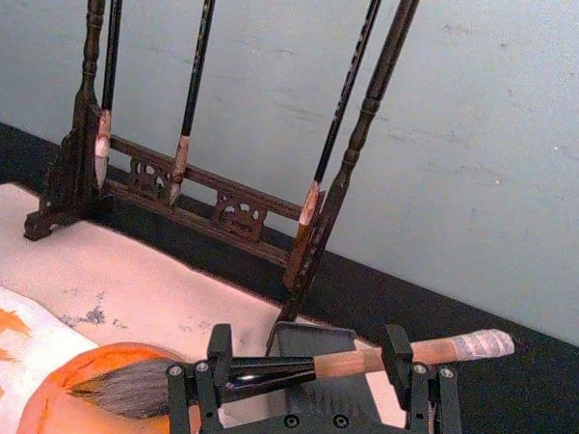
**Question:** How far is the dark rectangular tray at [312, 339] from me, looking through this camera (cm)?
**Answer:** 26.5 centimeters or so.

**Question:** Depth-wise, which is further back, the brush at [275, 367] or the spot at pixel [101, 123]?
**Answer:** The spot at pixel [101, 123] is deeper.

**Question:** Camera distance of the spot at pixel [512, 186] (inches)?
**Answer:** 16.5 inches or so.

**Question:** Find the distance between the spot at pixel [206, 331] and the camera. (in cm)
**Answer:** Around 31.2 centimeters.

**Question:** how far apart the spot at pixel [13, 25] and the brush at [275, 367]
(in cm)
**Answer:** About 62.4 centimeters.

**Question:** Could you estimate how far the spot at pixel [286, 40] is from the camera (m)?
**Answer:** I'd estimate 0.438 meters.

